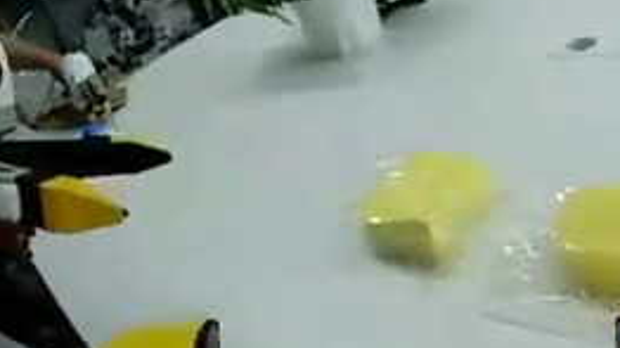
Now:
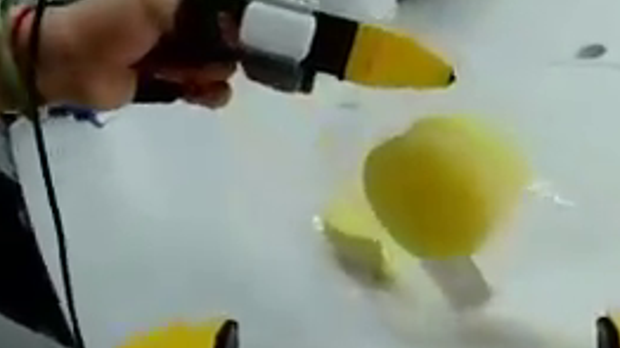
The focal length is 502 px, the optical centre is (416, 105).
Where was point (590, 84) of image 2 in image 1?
[582, 74]
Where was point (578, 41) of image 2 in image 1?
[566, 36]
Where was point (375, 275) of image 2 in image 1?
[419, 260]
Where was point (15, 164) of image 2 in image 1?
hidden
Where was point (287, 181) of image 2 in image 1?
[307, 190]
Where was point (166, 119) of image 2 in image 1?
hidden
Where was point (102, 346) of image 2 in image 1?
out of view
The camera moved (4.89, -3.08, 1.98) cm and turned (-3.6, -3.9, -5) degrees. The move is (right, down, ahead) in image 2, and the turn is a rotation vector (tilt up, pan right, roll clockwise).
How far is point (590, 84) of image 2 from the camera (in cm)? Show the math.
In image 1: (582, 74)
Lens distortion: too large to triangulate
Estimated depth ~ 51.3 cm
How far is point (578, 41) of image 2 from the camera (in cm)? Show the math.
In image 1: (566, 36)
Lens distortion: too large to triangulate
Estimated depth ~ 61.1 cm
